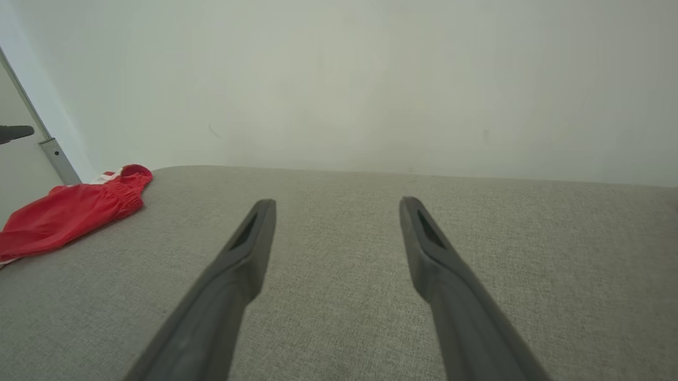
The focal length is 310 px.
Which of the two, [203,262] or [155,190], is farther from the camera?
[155,190]

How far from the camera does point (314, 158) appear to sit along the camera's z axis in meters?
0.60

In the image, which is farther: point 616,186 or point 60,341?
point 616,186

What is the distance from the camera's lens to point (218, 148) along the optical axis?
2.321 ft

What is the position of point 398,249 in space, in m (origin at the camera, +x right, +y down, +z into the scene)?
(0.046, 0.046, 0.246)

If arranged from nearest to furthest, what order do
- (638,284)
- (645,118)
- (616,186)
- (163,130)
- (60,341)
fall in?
(638,284), (60,341), (616,186), (645,118), (163,130)

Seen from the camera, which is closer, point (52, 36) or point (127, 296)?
point (127, 296)

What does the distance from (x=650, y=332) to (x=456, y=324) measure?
0.17 m

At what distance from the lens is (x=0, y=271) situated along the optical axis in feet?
1.12

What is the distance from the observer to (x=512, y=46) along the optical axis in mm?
382

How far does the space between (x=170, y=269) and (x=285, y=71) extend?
1.271 ft

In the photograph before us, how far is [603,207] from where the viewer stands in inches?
10.17

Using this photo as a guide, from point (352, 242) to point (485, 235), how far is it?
106 mm

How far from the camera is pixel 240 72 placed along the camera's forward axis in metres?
0.58

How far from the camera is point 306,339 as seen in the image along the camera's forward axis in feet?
0.63

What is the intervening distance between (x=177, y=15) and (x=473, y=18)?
53.5 centimetres

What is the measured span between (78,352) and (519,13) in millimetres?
539

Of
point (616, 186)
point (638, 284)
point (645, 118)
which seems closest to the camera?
point (638, 284)

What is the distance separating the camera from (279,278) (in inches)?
9.43

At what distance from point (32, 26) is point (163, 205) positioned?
0.86 meters

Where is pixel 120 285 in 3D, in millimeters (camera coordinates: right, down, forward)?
(-185, 80, 269)

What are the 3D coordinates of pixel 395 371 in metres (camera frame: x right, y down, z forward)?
(0.030, 0.095, 0.168)

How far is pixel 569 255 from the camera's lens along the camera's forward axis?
21.4cm
